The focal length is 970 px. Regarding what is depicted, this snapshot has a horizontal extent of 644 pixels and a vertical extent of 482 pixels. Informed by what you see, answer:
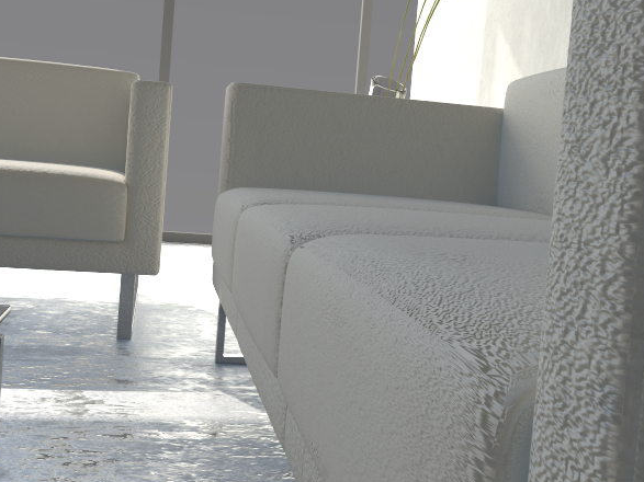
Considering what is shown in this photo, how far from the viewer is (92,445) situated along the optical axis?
145cm

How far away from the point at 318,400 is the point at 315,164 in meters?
1.43

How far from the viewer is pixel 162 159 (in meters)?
2.22

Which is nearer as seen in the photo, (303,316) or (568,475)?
(568,475)

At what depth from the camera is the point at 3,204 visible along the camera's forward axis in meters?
2.16

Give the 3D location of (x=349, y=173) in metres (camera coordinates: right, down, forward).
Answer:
(0.06, -0.14, 2.07)

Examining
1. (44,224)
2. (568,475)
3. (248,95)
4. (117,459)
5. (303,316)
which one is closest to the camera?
(568,475)

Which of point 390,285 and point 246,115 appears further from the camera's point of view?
point 246,115

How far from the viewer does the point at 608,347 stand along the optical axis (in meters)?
0.28

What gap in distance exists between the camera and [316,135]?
80.7 inches

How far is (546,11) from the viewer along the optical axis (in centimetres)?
250

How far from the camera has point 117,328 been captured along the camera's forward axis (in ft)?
7.39

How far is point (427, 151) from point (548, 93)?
1.11 feet

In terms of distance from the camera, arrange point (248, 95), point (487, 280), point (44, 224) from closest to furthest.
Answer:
point (487, 280)
point (248, 95)
point (44, 224)

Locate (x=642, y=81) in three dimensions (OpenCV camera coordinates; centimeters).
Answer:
(9, -5, 27)

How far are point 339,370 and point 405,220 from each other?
1.66ft

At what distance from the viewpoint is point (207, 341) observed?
2307 mm

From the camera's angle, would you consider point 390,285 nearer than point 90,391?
Yes

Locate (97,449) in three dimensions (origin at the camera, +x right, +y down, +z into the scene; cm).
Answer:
(-32, 30, 143)

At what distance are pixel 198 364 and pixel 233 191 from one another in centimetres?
43

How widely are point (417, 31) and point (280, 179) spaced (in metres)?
1.95

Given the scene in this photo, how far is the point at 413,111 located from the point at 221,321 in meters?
0.60

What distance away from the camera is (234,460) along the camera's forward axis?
141 cm
